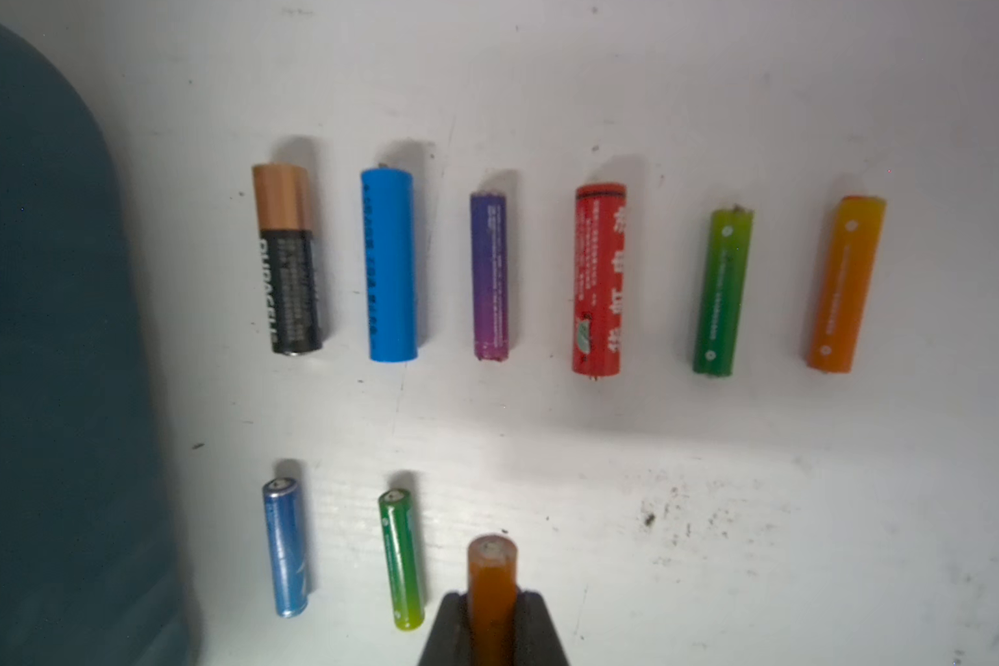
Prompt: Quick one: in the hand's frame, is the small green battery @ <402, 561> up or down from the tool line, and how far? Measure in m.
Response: down: 0.025 meters

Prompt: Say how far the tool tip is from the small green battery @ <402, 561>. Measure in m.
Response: 0.051 meters

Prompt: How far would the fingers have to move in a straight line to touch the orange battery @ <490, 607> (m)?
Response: 0.014 meters

